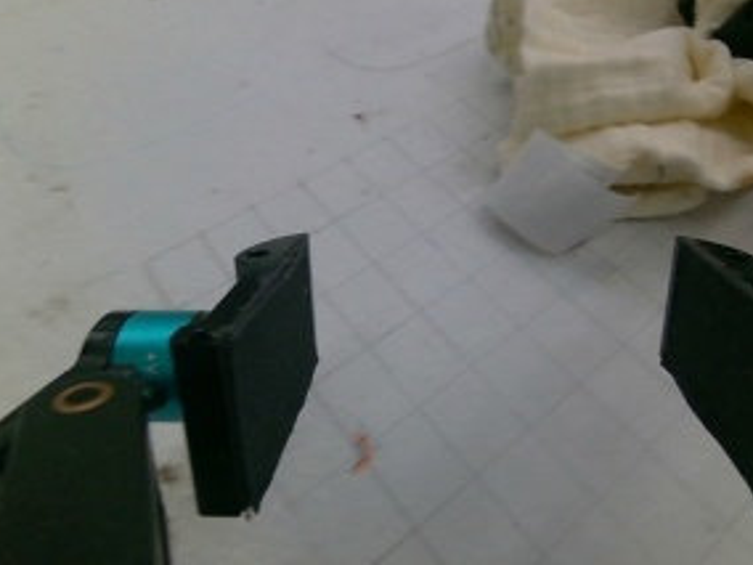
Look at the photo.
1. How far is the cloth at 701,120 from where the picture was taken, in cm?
19.3 centimeters
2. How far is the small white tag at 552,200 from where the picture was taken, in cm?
19.2 centimeters
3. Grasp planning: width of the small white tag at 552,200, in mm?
37 millimeters
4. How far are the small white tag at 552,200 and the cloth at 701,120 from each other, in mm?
57 millimeters
